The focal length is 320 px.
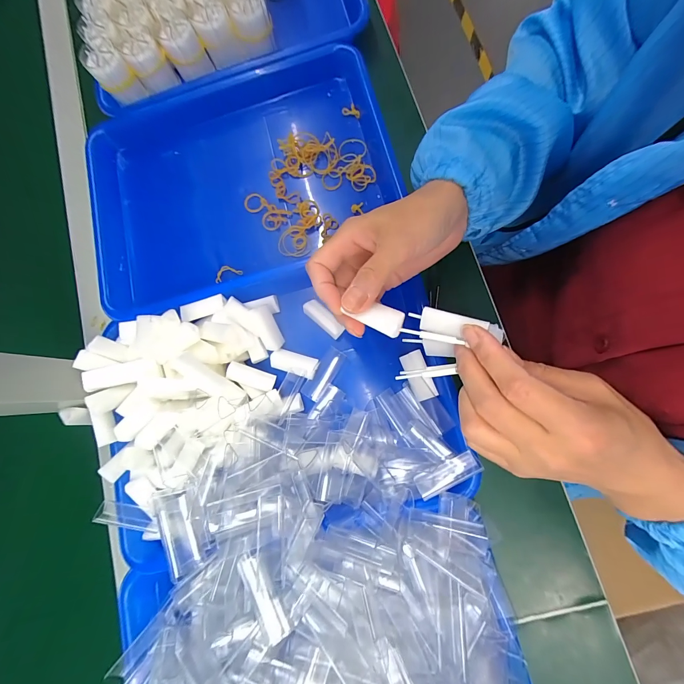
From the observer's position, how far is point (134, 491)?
0.980 feet

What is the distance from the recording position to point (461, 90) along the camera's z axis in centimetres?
145.0

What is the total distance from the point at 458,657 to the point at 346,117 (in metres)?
0.502

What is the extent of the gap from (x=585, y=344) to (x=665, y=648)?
0.520 metres

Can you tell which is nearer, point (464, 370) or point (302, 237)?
point (464, 370)

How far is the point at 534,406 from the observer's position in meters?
0.180

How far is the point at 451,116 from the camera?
0.819 ft

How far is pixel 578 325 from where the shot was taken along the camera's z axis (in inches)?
10.15

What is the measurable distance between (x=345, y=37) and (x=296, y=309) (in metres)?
0.310

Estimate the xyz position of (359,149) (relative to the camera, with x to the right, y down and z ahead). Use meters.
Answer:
(0.020, -0.211, 0.355)

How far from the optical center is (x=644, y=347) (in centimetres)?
20.5

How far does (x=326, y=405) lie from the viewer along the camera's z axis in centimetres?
31.3

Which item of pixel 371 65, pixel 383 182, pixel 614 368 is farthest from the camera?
pixel 371 65

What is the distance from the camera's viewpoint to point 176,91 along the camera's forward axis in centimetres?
37.1

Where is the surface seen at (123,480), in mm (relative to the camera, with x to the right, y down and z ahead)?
(-205, 130, 302)

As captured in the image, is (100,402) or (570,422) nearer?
(570,422)

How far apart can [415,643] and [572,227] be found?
31.7 centimetres

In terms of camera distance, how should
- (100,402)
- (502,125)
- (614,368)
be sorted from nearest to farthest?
(614,368)
(502,125)
(100,402)

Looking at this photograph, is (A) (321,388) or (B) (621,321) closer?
(B) (621,321)

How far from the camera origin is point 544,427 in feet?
0.600

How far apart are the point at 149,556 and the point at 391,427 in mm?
249

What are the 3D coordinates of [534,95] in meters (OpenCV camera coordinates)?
(0.138, -0.177, 0.232)
